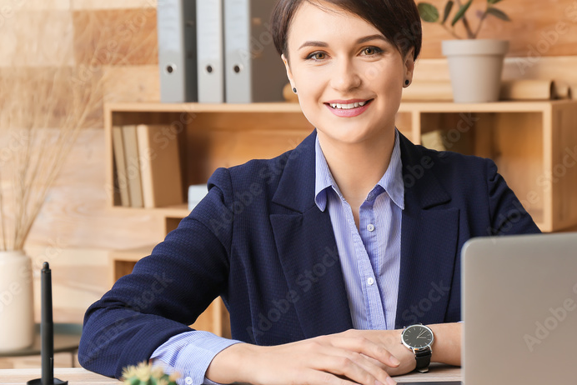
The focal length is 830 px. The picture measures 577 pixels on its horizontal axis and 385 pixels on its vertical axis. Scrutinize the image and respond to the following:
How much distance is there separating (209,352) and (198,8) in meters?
1.55

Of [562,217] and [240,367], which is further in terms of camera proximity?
[562,217]

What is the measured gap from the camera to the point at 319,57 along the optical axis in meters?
1.45

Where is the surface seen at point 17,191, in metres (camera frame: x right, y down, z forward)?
(-0.91, 0.00, 2.86)

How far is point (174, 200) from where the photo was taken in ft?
8.92

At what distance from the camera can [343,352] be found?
1.10 m

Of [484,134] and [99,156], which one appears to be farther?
[99,156]

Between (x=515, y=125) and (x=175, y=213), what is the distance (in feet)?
3.44

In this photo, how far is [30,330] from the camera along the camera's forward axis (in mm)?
2603

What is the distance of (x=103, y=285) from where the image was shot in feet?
9.83

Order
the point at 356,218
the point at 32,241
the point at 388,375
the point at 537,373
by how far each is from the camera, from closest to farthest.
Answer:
the point at 537,373
the point at 388,375
the point at 356,218
the point at 32,241

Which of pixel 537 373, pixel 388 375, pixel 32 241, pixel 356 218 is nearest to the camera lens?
pixel 537 373

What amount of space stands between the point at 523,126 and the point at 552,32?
11.2 inches

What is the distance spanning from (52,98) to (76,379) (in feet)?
5.54

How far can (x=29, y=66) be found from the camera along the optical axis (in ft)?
9.06

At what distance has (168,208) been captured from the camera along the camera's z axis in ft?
8.52

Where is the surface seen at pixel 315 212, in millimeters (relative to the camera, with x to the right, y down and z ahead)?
(48, 35, 1479)

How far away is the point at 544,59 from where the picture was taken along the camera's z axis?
7.83 ft

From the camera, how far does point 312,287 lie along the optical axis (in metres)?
1.43

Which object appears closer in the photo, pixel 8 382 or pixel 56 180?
pixel 8 382

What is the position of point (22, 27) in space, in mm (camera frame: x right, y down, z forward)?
(-925, -578, 2954)

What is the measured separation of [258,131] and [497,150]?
2.64 feet

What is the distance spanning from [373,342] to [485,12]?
1.41 metres
